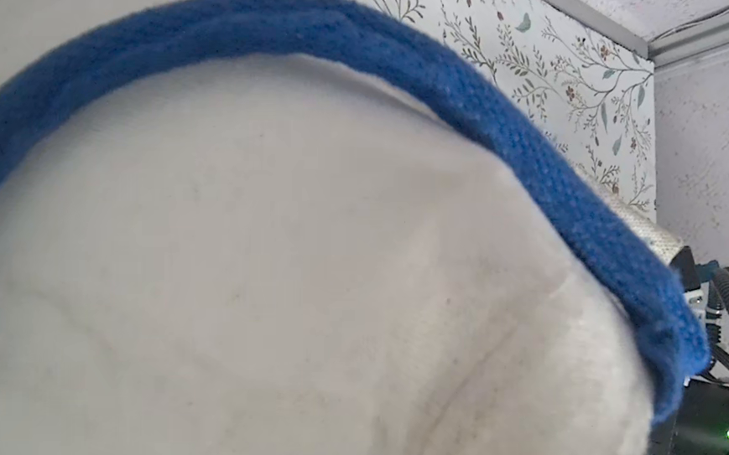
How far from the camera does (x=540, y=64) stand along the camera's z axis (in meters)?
0.56

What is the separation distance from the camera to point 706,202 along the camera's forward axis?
2.376 feet

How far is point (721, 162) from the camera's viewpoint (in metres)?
0.72

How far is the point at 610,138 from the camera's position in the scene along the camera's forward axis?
62.3 cm

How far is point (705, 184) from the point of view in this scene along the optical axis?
2.384ft

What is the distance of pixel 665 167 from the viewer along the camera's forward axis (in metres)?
0.77
